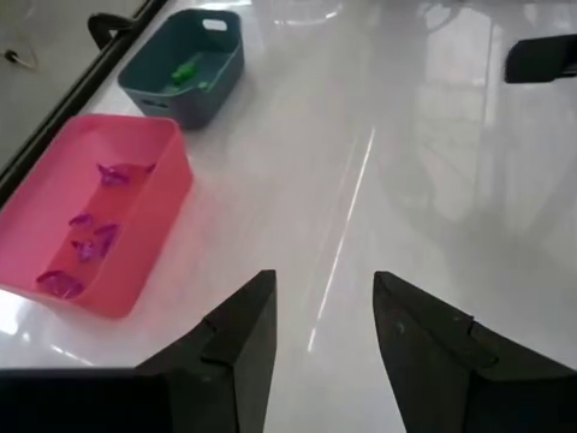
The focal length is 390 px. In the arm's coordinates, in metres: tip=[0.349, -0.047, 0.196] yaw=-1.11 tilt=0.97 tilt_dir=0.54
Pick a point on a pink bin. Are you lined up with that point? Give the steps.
Pink bin: pixel (17, 245)
Where the gripper would land if lowered vertically: (339, 410)
Error right in the image ≈ -0.275 m
Error up in the image ≈ 0.133 m
Image right, in the arm's axes = (cos(yaw), sin(yaw)) = (cos(-1.11), sin(-1.11)) = (0.445, -0.896)
Image up, in the arm's axes = (-sin(yaw), cos(yaw)) = (0.896, 0.445)
Move = error right × image right + error up × image up = -0.275 × (0.445, -0.896) + 0.133 × (0.896, 0.445) = (-0.003, 0.306) m
Target = tip + move = (0.349, -0.047) + (-0.003, 0.306) = (0.346, 0.259) m
Length of the move = √((-0.003)² + 0.306²) = 0.306 m
Lined up (within 0.02 m)? 0.306 ≥ 0.02, so no
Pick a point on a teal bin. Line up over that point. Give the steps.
Teal bin: pixel (218, 83)
Where the gripper would land if lowered vertically: (339, 410)
Error right in the image ≈ -0.111 m
Error up in the image ≈ 0.331 m
Image right, in the arm's axes = (cos(yaw), sin(yaw)) = (cos(-1.11), sin(-1.11)) = (0.445, -0.896)
Image up, in the arm's axes = (-sin(yaw), cos(yaw)) = (0.896, 0.445)
Move = error right × image right + error up × image up = -0.111 × (0.445, -0.896) + 0.331 × (0.896, 0.445) = (0.247, 0.247) m
Target = tip + move = (0.349, -0.047) + (0.247, 0.247) = (0.596, 0.200) m
Length of the move = √(0.247² + 0.247²) = 0.349 m
Lined up before moving (within 0.02 m)? 0.349 ≥ 0.02, so no
